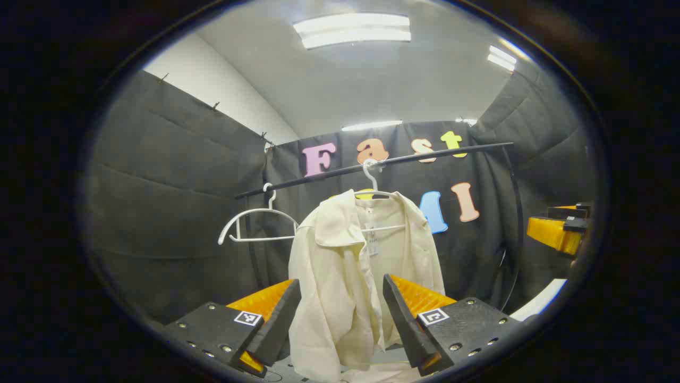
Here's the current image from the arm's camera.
[request] How much farther from the camera is the black rail located at (425,155) than the cream shirt located at (340,250)?
[reply] Approx. 8.8 cm
[request] If you stretched a string from the black rail located at (425,155) straight to the cream shirt located at (340,250), how long would it be?
[reply] Approx. 36.4 cm
[request] How far back from the lens is pixel (421,116)?
[reply] Approx. 250.2 cm
[request] I wonder if pixel (293,82) is further away from the camera than pixel (324,214).
[reply] Yes
[request] Which one is farther, camera-wise: pixel (427,223) or pixel (326,75)?
[reply] Pixel (326,75)
[request] Let me know the depth of pixel (283,123).
[reply] Approx. 252.1 cm
